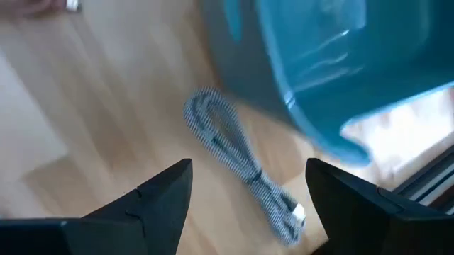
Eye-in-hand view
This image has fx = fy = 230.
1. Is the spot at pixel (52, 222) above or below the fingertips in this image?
Below.
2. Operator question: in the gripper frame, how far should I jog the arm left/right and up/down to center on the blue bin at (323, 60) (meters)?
Right: 0.07 meters; up: 0.04 meters.
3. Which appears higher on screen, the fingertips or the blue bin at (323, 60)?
The blue bin at (323, 60).
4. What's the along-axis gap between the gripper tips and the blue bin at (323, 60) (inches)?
5 inches.
